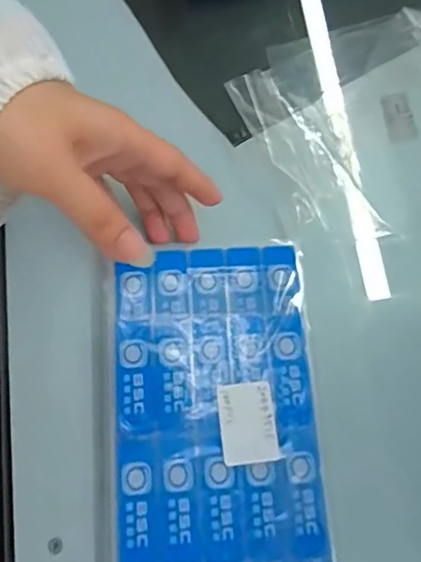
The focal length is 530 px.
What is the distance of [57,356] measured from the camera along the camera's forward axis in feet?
1.10

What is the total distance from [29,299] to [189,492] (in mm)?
142

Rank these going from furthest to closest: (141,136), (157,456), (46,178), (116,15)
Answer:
1. (116,15)
2. (157,456)
3. (141,136)
4. (46,178)

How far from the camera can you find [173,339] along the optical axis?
314 millimetres

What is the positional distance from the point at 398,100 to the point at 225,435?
215 millimetres

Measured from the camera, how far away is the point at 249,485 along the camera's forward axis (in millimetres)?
311

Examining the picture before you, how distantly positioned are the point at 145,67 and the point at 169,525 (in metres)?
0.58

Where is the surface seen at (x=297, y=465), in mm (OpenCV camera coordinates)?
(45, 94, 313)

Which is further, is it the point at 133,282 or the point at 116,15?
the point at 116,15

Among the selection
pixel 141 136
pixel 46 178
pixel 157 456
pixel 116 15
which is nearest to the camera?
pixel 46 178

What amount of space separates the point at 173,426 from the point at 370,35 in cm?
25.1

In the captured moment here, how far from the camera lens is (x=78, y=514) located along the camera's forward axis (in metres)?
0.32

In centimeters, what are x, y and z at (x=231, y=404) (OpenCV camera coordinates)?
(1.0, 6.5, 31.4)

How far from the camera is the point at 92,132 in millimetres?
227

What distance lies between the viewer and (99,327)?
318 mm

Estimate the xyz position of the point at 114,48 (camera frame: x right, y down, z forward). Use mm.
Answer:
(-133, -320, 676)

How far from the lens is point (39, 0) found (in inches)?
23.83

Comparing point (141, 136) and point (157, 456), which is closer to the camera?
point (141, 136)

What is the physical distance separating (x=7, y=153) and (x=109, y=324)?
13.3 centimetres

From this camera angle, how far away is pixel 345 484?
1.833 feet

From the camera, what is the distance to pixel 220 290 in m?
0.32

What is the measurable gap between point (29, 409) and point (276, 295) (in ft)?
0.53

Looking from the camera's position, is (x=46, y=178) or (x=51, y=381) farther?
(x=51, y=381)
